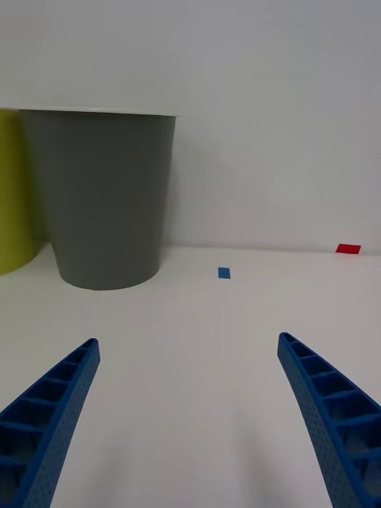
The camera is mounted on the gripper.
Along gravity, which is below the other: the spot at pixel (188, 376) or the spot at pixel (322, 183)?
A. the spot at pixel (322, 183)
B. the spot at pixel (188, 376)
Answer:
B
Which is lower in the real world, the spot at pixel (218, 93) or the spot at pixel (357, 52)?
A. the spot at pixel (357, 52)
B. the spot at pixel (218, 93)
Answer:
B
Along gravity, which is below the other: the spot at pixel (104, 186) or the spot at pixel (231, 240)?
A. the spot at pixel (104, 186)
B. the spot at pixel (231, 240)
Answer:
B
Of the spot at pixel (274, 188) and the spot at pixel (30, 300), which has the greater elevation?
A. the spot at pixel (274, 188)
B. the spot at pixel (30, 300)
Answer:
A
